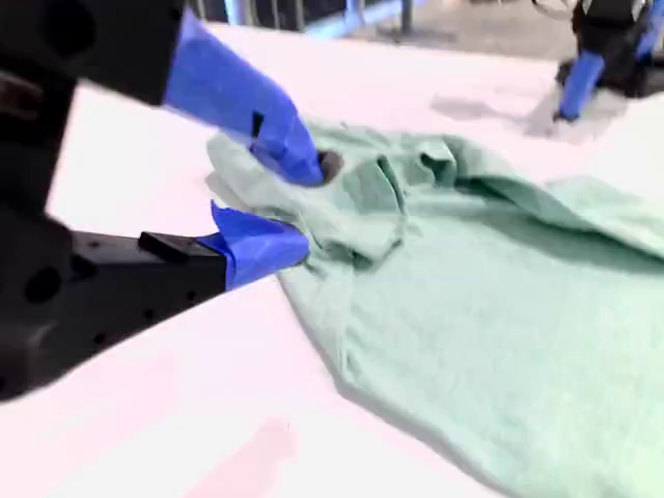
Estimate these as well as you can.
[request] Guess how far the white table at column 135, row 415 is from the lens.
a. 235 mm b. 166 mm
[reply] b
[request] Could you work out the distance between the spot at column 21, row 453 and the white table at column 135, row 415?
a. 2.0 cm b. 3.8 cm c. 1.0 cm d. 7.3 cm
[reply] b
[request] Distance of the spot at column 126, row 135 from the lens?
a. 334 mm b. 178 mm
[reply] a
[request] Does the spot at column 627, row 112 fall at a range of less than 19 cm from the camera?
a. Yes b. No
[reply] b
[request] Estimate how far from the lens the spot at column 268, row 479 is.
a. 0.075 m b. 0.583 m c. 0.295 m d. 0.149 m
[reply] d
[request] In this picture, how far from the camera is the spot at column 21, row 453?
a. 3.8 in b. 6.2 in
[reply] b
